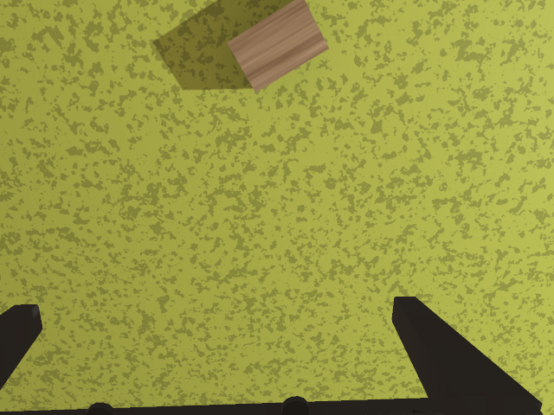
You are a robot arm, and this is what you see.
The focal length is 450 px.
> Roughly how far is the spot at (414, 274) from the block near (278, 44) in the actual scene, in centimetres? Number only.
26.5
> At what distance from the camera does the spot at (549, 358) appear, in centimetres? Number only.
50.1
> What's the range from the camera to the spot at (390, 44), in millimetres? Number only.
380
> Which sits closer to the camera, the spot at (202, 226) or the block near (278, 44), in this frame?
block near (278, 44)
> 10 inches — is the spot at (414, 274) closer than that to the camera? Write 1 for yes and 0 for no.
0
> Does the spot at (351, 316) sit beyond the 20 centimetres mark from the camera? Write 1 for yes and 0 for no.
1
